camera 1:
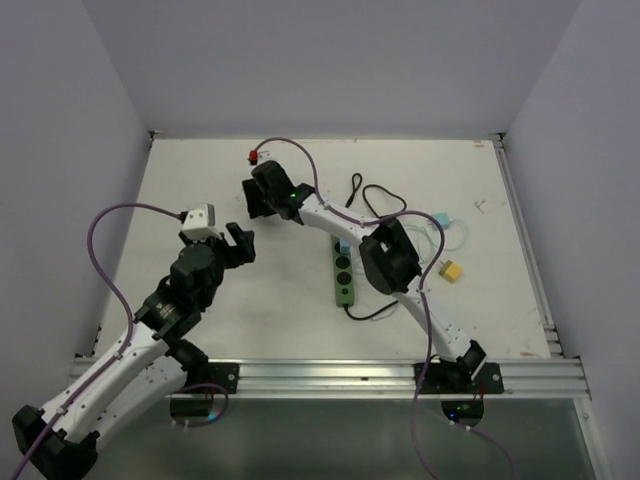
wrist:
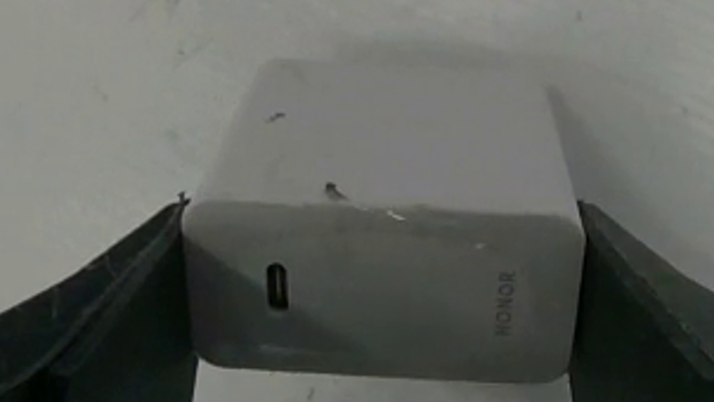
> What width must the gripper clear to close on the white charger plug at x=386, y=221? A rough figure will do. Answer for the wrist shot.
2 in.
